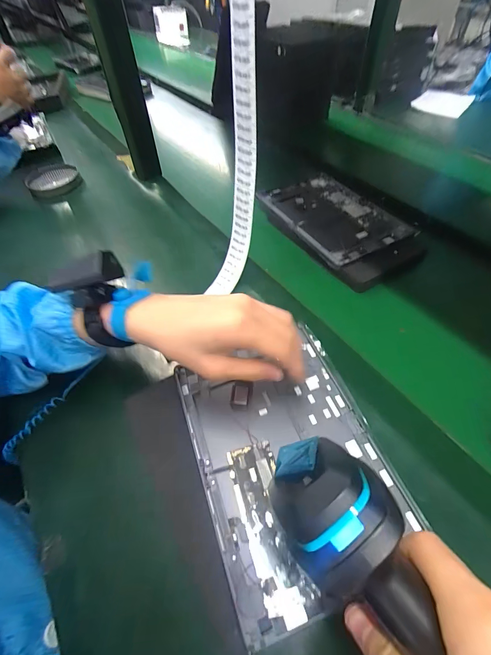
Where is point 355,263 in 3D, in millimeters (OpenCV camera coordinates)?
(170, -98, 477)

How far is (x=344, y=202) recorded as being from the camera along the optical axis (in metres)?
0.578

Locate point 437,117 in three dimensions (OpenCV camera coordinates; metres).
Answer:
(0.598, -0.654, 0.966)

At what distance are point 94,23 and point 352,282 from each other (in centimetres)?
59.7

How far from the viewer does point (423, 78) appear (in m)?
1.039

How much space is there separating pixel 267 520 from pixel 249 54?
0.428 metres

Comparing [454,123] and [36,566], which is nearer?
[36,566]

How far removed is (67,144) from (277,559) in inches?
42.65

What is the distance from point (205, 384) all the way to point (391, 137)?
86.0 cm

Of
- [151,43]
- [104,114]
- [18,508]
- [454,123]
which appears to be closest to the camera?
[18,508]

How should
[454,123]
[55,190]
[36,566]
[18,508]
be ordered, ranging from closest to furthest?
[36,566] → [18,508] → [55,190] → [454,123]

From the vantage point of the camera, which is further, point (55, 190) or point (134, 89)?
point (55, 190)

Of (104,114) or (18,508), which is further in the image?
(104,114)

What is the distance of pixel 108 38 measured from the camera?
540 mm

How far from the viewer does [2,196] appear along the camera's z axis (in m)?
0.666

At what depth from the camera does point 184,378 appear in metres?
0.363

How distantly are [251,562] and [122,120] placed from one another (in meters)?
0.784

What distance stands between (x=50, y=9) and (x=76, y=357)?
262.5 centimetres

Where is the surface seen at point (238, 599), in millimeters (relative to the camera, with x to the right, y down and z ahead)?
(-6, 212, 241)

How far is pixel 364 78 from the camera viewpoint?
2.939 ft

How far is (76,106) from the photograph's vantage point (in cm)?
102.4

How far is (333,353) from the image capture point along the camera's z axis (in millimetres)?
403

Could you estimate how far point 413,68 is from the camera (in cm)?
97.3
